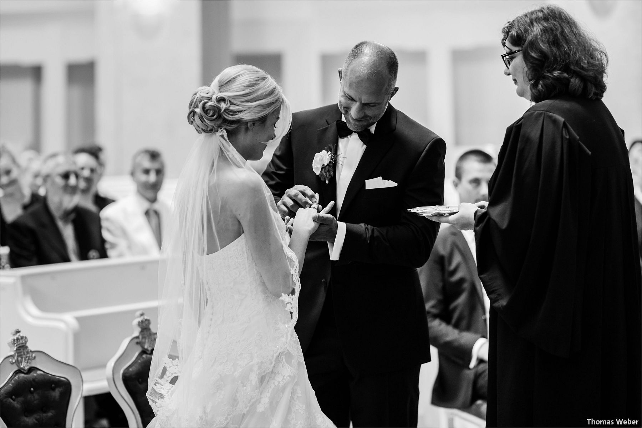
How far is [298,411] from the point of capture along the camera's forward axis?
2.40 meters

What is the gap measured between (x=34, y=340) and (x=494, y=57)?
25.6 ft

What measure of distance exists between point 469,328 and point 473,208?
4.93 ft

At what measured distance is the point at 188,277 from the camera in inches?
97.7

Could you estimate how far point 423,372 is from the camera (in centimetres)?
488

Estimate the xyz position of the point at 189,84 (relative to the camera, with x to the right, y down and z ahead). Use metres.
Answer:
(-1.80, -1.77, 9.51)

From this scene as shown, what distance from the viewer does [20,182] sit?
7664 mm

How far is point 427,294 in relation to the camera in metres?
3.99

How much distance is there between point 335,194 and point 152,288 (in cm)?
271

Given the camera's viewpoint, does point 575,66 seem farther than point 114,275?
No

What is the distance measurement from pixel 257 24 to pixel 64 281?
6803 millimetres

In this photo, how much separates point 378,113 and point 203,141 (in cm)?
76

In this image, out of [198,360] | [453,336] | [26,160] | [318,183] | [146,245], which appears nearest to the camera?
[198,360]

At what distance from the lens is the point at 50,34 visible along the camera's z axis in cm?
1141

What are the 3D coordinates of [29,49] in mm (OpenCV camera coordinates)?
(-4814, -2727, 11484)

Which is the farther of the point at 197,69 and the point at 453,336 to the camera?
the point at 197,69

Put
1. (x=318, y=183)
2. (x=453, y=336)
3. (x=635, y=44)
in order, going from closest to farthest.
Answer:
(x=318, y=183) < (x=453, y=336) < (x=635, y=44)

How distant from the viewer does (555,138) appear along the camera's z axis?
2.40 m

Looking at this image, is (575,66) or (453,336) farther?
(453,336)

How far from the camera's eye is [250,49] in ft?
34.9

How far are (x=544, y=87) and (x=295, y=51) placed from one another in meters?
8.35

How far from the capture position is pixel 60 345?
13.7 feet

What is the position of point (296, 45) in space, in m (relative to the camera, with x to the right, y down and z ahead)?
(-0.37, -2.56, 10.55)
